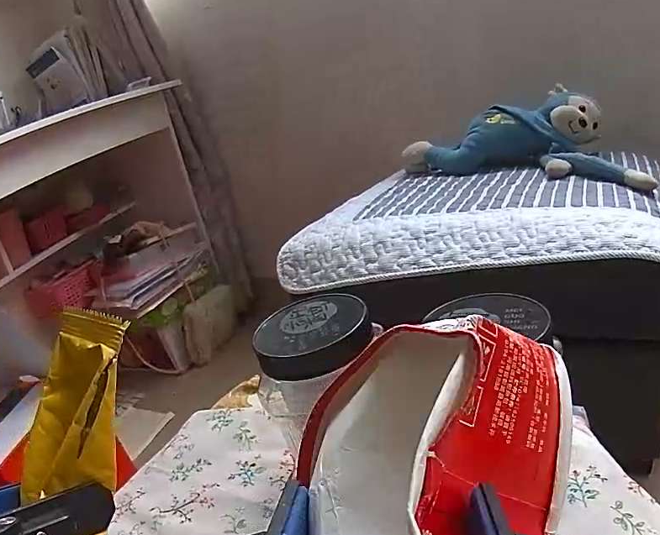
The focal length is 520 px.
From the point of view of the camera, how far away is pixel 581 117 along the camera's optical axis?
2.565 feet

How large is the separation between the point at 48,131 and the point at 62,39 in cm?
45.1

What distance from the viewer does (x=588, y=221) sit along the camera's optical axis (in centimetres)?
55.2

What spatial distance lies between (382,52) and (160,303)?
801mm

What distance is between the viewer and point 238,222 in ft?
4.96

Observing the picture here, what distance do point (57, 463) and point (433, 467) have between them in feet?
0.46

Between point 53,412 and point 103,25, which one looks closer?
point 53,412

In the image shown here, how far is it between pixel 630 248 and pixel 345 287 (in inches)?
14.41

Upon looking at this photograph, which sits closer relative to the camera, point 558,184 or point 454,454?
point 454,454

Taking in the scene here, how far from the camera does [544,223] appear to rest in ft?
1.90

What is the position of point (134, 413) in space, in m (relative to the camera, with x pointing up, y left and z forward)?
(-0.348, 0.503, 1.218)

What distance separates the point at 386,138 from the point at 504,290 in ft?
2.38

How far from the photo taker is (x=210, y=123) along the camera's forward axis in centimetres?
141.6

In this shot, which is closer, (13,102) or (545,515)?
(545,515)

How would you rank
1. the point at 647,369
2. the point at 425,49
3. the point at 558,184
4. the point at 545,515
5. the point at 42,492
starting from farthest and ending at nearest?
the point at 425,49, the point at 558,184, the point at 647,369, the point at 42,492, the point at 545,515

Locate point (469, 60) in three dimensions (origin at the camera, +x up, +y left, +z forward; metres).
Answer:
(0.471, -0.290, 1.065)

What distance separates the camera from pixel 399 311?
2.212ft

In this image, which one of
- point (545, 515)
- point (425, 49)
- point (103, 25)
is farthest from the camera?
point (103, 25)

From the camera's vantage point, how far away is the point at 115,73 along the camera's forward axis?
1.30 m

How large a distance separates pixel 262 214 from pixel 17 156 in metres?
0.72

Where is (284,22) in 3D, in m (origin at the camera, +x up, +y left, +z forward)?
(0.623, 0.127, 1.207)

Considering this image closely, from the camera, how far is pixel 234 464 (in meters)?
0.50

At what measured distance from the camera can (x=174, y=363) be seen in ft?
4.38
